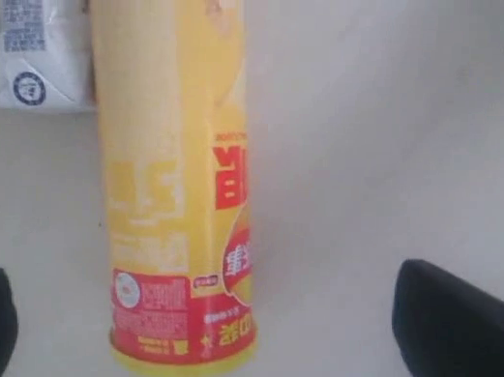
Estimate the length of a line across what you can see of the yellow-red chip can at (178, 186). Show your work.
True size: about 6.0 cm
Edge pixels: (105, 190), (249, 184)
Size in the image = sqrt((249 - 105)^2 + (190 - 184)^2) = 144 px
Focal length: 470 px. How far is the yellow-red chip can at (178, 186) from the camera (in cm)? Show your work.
Distance = focal length * true size / size in the image = 470 * 6.0 / 144 = 19.6 cm
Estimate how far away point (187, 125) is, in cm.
18.0
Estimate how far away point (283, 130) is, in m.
0.244
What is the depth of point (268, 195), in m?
0.249
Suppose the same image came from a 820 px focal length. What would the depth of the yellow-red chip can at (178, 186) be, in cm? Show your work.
Distance = focal length * true size / size in the image = 820 * 6.0 / 144 = 34.2 cm
